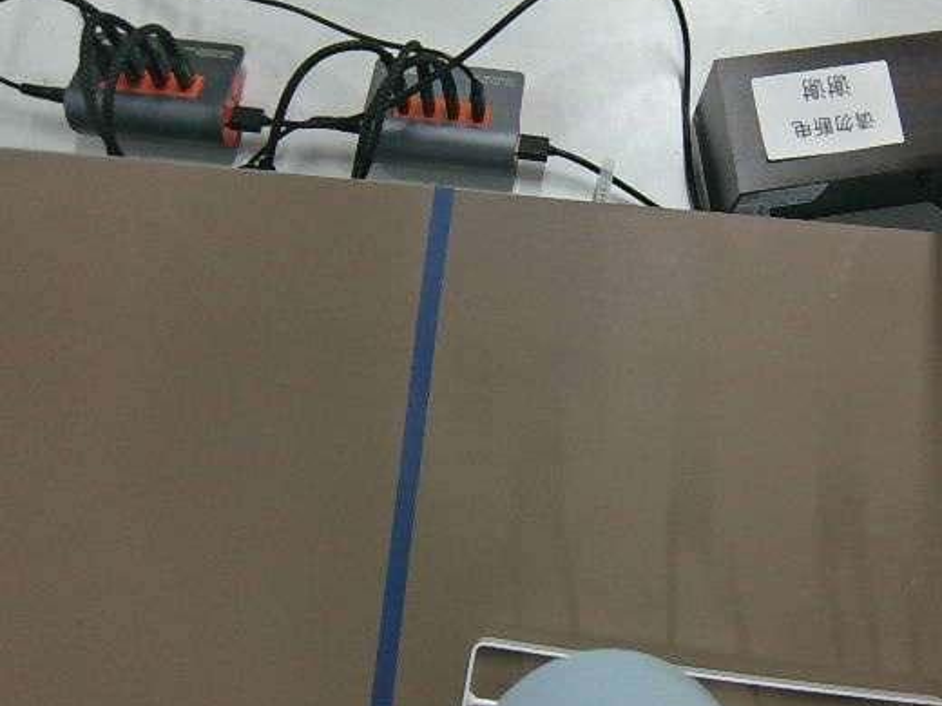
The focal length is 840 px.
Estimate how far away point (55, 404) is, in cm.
40.0
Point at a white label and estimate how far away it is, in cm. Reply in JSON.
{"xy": [830, 109], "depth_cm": 47.1}
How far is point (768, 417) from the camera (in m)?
0.414
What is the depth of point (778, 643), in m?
0.402
